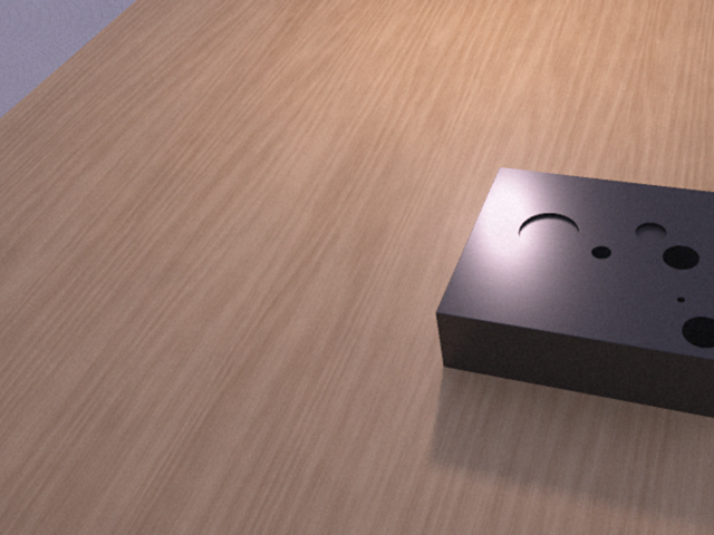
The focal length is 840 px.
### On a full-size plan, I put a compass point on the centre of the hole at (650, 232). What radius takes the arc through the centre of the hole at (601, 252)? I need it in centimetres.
4.7 centimeters

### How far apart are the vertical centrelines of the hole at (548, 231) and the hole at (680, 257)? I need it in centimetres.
10.8 centimeters

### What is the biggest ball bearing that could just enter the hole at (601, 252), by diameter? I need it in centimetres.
1.6 centimeters

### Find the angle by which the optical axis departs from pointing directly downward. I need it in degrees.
48 degrees

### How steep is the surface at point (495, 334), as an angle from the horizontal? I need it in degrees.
90 degrees

